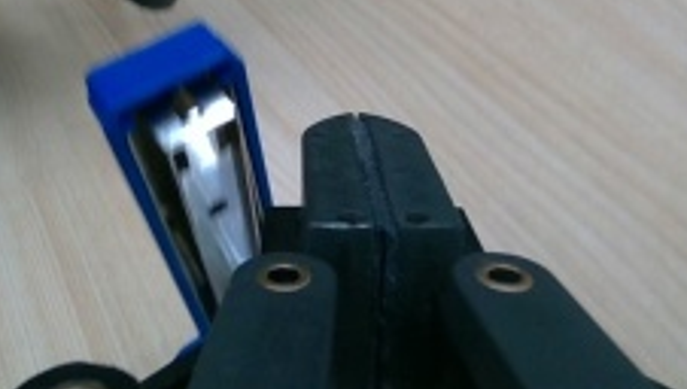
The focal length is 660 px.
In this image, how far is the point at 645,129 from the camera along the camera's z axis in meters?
0.270

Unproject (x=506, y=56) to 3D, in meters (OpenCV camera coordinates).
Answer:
(0.073, -0.063, 0.301)

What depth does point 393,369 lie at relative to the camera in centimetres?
8.3

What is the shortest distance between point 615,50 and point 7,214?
27.0 cm

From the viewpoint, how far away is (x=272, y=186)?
25.9cm

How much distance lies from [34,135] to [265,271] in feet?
0.828

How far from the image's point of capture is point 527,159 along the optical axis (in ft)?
0.861

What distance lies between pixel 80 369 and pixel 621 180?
0.764 feet

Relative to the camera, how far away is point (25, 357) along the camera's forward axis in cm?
22.0

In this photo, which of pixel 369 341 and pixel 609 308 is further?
pixel 609 308

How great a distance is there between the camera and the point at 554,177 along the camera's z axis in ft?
0.841

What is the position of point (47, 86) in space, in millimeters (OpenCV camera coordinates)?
(-143, -52, 306)

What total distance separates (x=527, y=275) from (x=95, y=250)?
0.207 meters

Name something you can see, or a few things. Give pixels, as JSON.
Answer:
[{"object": "stapler", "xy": [180, 147]}]

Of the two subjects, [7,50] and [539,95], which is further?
[7,50]

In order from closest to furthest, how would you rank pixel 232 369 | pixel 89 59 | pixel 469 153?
1. pixel 232 369
2. pixel 469 153
3. pixel 89 59

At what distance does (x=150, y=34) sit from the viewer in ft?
1.069

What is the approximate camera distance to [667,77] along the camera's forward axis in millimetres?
287
